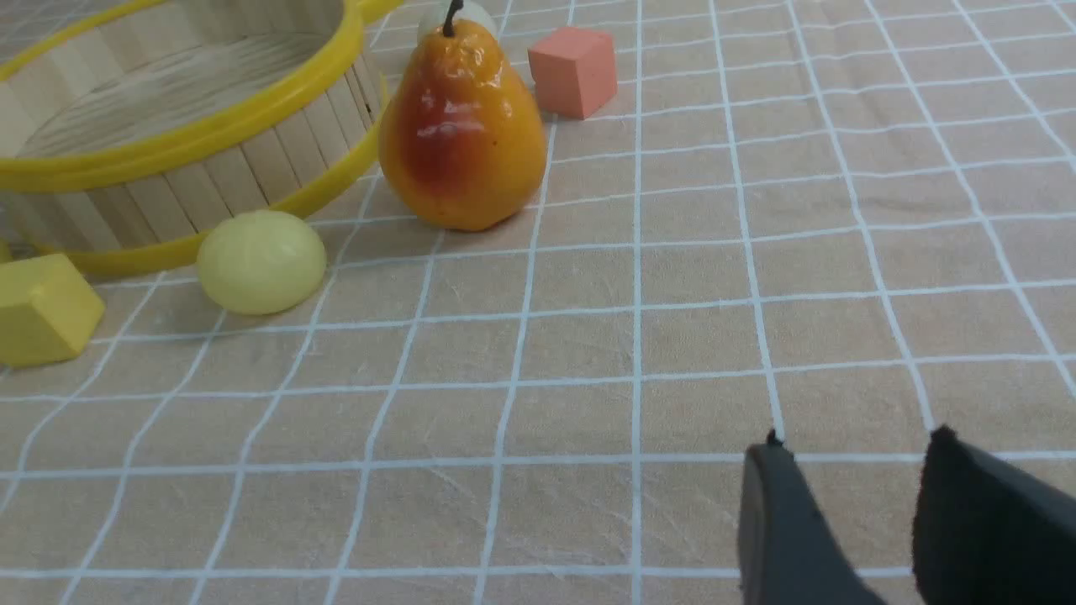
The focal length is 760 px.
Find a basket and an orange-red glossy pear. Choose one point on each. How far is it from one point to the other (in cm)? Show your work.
Basket: pixel (170, 156), depth ≈ 35.5 cm
Orange-red glossy pear: pixel (461, 145), depth ≈ 33.1 cm
Difference across the image ≈ 13.7 cm
Depth difference = 35.5 − 33.1 = 2.4 cm
Straight-line distance = √(difference across the image² + depth difference²) = √(13.7² + 2.4²) = 13.9 cm
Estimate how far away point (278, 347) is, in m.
0.332
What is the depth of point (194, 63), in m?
0.501
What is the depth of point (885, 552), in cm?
22.5
